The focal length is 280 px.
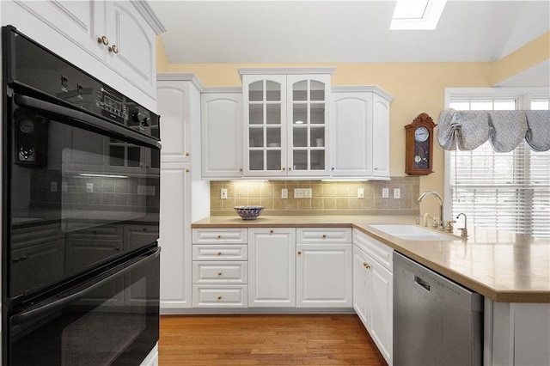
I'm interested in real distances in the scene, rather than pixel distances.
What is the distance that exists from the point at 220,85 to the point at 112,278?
8.63 ft

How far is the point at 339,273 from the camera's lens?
8.42 ft

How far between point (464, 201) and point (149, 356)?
3311mm

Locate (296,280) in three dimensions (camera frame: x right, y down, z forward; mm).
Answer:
(199, 887, 2574)

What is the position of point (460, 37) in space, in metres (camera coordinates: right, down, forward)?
(1.91, -1.50, 2.92)

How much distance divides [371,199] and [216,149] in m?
1.77

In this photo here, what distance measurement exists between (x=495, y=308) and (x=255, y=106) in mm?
2423

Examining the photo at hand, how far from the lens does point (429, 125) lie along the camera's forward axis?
3.03 m

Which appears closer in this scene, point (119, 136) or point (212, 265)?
point (119, 136)

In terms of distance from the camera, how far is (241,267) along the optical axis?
257 centimetres

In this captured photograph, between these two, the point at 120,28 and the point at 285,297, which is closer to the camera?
the point at 120,28

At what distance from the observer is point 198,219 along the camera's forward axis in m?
2.74

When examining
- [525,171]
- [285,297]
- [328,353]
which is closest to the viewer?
[328,353]

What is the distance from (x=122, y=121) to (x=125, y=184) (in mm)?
232

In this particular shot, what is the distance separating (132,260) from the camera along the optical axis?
1.12 meters

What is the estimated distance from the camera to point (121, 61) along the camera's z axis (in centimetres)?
112

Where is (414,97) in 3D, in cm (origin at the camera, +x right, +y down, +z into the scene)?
(156, -95, 315)

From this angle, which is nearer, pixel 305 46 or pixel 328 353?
pixel 328 353

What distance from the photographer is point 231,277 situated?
2.57 metres

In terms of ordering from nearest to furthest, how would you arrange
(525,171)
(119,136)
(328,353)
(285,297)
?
(119,136) → (328,353) → (285,297) → (525,171)

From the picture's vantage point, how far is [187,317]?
2588 mm

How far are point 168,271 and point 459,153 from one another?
128 inches

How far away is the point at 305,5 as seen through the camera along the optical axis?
2.71m
